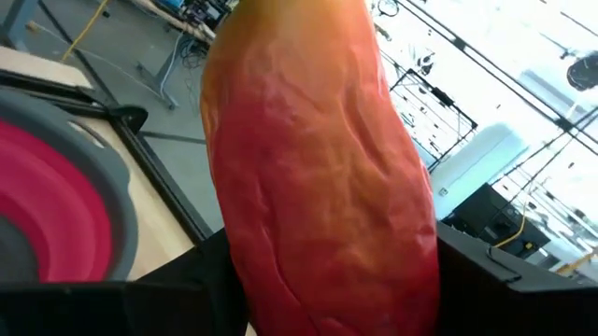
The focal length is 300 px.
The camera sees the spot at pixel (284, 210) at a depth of 3 inches.
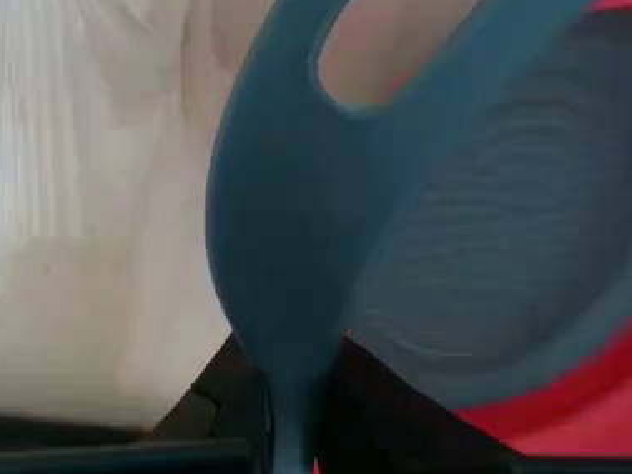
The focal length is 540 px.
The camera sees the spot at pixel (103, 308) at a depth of 7 inches.
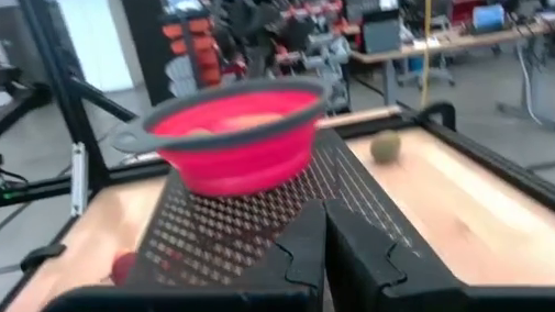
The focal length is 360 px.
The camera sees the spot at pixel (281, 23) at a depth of 23 inches.
